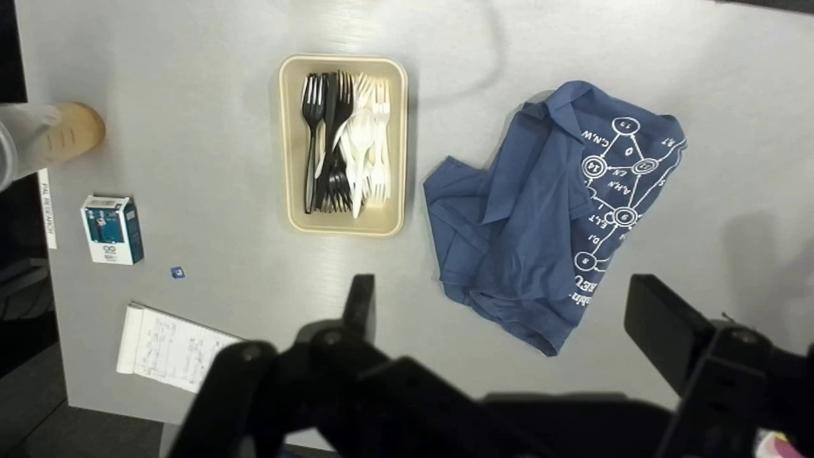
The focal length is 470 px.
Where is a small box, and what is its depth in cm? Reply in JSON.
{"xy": [109, 212], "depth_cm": 65.6}
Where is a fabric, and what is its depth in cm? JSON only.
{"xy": [535, 217], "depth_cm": 59.0}
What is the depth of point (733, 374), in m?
0.093
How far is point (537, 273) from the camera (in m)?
0.627
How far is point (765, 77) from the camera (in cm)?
54.9
